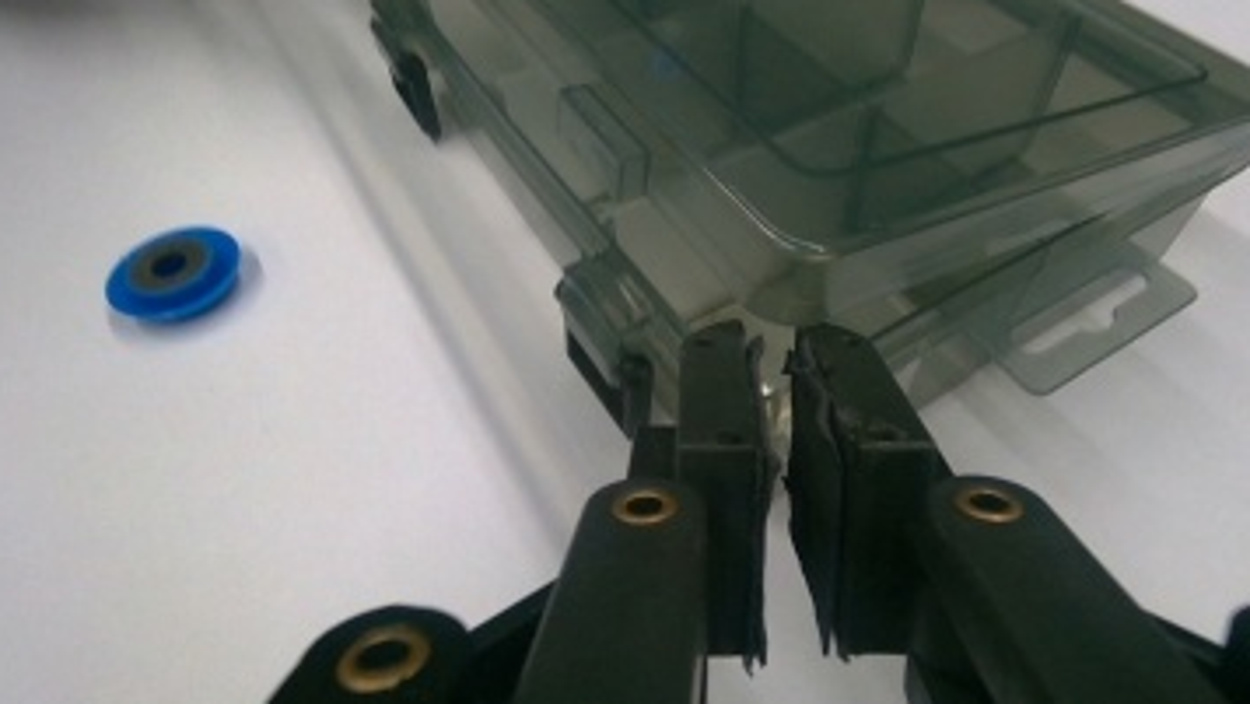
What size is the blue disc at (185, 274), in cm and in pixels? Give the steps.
Actual span ≈ 2.8 cm
Opposite edges: (110, 274), (236, 274)
Span in pixels = 236 - 110 = 126 px
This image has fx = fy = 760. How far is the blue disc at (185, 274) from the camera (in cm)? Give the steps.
Distance = focal length × actual span / span in pixels = 760 × 2.8 / 126 = 16.9 cm
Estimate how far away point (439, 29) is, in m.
0.183
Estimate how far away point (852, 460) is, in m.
0.074
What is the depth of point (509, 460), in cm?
15.4
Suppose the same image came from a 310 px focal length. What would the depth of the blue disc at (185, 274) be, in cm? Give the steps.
Distance = focal length × actual span / span in pixels = 310 × 2.8 / 126 = 6.9 cm
